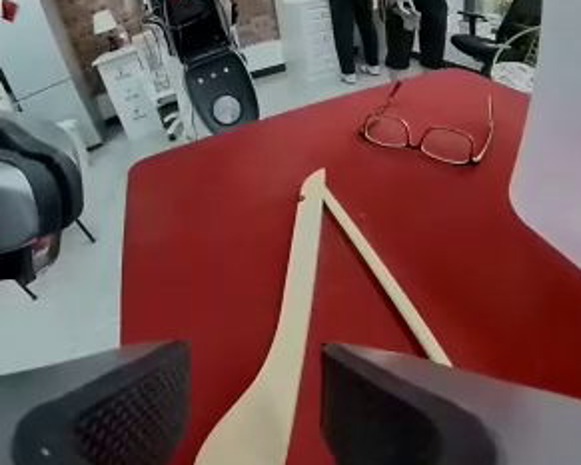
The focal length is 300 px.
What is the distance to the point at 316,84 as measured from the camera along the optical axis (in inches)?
107.36

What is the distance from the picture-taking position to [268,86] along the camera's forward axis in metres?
2.849

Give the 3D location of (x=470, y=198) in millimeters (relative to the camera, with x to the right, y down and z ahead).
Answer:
(169, -29, 266)

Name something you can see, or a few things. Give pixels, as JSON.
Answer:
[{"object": "hanger", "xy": [296, 286]}]

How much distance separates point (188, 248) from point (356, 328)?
16.2 cm

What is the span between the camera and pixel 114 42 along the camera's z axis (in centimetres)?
213.6

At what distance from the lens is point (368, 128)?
1.234 ft

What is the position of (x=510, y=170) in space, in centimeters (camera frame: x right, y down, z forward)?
(23.3, -5.9, 28.4)

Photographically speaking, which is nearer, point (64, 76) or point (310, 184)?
point (310, 184)

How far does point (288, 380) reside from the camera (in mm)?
176

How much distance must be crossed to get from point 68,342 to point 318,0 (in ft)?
10.296

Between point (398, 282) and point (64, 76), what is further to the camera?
point (64, 76)

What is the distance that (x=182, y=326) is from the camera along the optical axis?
0.705 feet

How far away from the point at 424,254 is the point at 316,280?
8.7 cm

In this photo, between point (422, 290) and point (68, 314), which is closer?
point (422, 290)

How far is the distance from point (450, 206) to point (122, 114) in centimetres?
271.5

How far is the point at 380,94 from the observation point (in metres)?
0.445

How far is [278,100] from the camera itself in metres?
2.562
